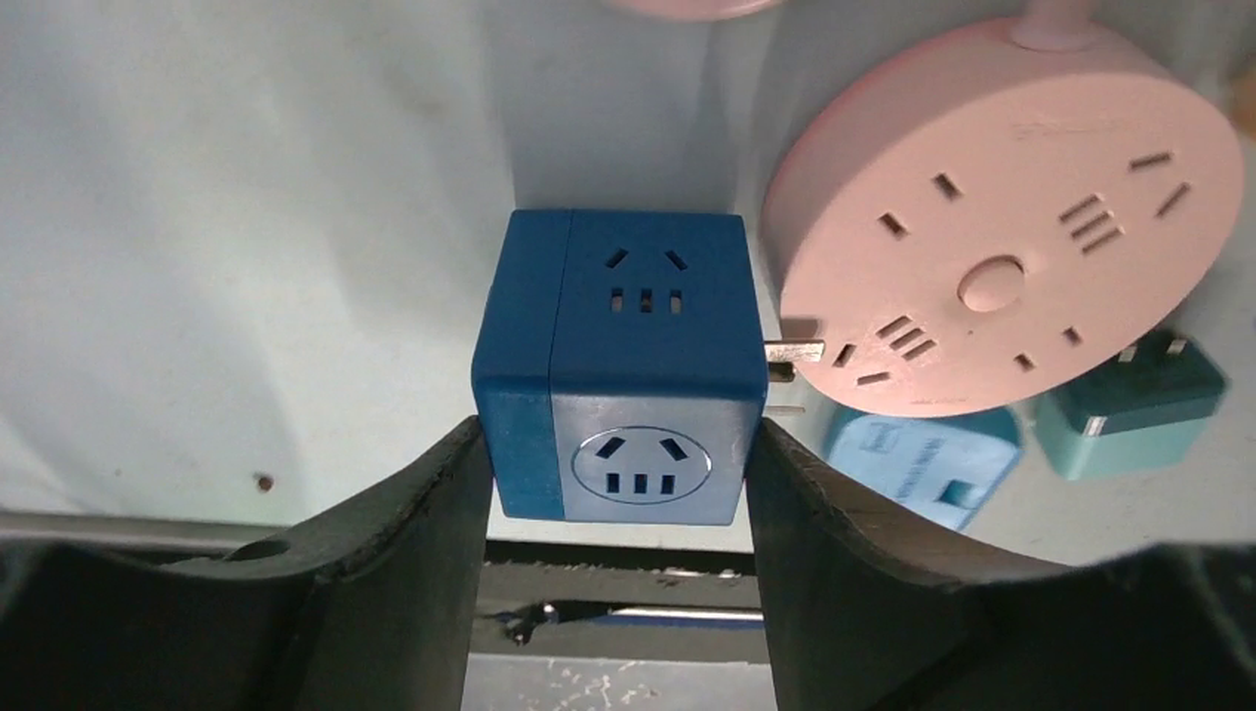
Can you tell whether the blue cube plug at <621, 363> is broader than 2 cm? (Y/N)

Y

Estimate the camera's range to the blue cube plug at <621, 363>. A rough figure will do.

approximately 13 cm

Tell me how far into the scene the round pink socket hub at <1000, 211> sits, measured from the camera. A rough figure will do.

approximately 14 cm

